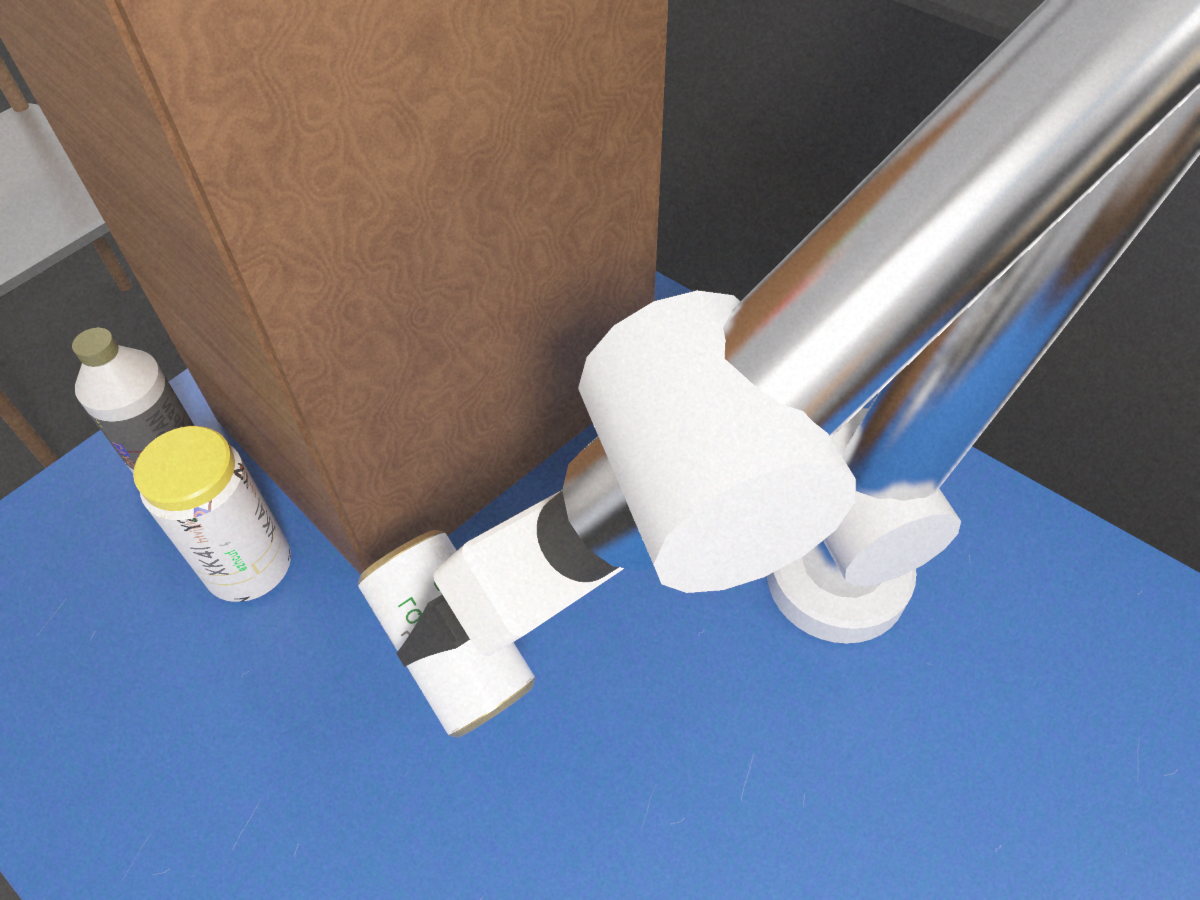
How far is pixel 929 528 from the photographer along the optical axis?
62.7 cm

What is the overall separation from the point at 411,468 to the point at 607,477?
1.094 ft

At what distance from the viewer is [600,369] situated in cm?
39.3

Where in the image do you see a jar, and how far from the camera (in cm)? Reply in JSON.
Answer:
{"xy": [213, 512], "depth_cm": 66.5}

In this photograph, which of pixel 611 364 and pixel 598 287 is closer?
pixel 611 364

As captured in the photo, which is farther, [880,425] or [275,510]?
[275,510]

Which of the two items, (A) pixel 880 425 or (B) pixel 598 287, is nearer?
(A) pixel 880 425

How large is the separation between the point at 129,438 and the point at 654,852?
1.767 ft

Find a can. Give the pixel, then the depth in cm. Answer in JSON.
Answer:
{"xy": [451, 674], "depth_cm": 58.2}

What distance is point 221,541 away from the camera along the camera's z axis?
0.691 metres

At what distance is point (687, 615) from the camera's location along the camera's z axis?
0.755m

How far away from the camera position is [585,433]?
2.836ft

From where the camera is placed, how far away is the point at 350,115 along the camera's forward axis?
47.8 centimetres

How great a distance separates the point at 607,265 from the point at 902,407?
0.267 metres

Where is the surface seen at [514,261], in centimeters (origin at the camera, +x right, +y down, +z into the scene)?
(-5.9, -13.0, 64.5)

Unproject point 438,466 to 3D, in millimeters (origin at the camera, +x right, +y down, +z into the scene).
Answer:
(-126, 13, 728)

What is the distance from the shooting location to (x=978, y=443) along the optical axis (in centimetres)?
113.9

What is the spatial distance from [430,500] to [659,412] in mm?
421

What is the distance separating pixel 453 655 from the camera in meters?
0.583
